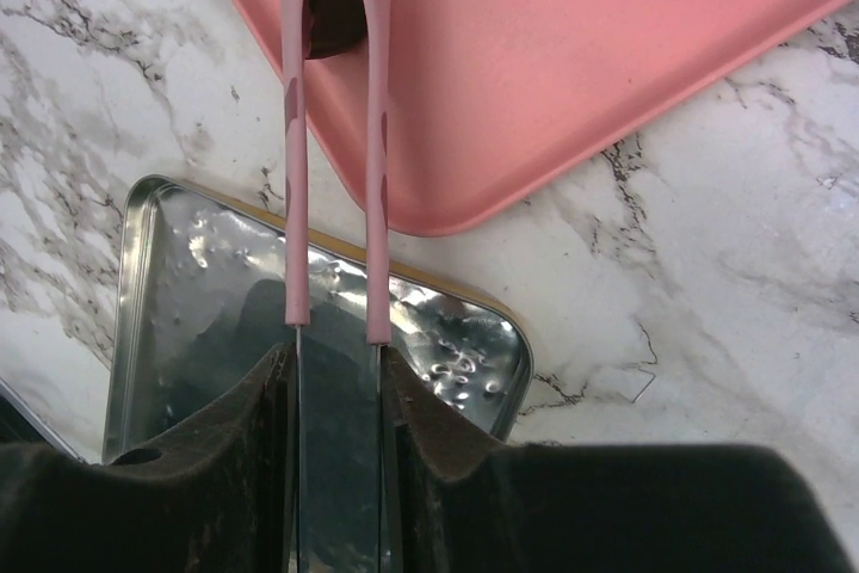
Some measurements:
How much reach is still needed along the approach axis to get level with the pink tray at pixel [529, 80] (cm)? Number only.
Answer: 7.2
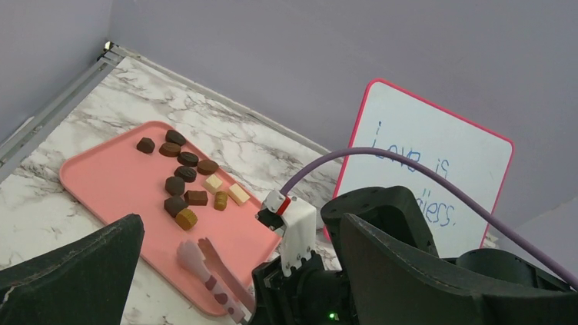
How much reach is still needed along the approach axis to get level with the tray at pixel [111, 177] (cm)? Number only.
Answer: 23.5
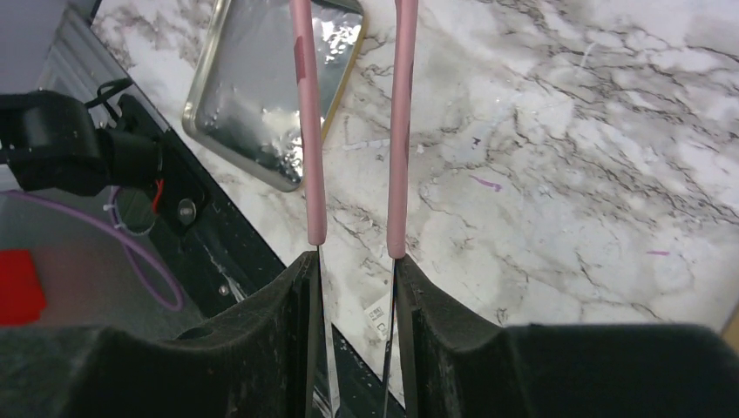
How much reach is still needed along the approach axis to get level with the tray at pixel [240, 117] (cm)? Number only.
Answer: 25.2
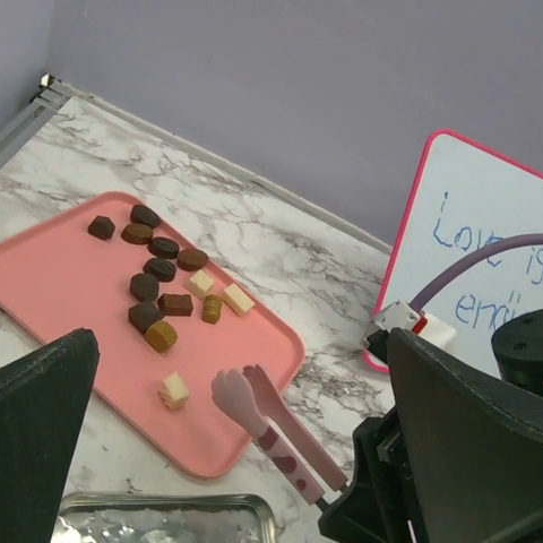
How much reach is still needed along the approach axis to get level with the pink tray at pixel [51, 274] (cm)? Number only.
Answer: 23.5
